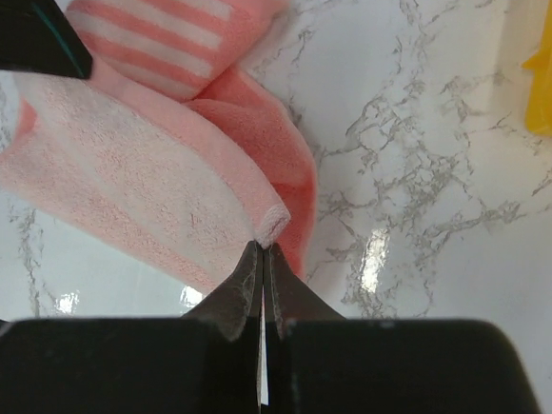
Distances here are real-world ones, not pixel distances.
d(the spot at [334, 229], the spot at [467, 217]): 3.3 inches
the spot at [293, 11] camera range: 9.8 inches
lens-to-spot at [110, 189] distance: 8.1 inches
depth at the spot at [537, 184]: 8.9 inches
spatial distance the spot at [537, 184] to the spot at [110, 189]: 9.9 inches
nearer to lens (the spot at [142, 137] / the spot at [467, 217]): the spot at [142, 137]
the spot at [334, 229] depth value: 9.7 inches
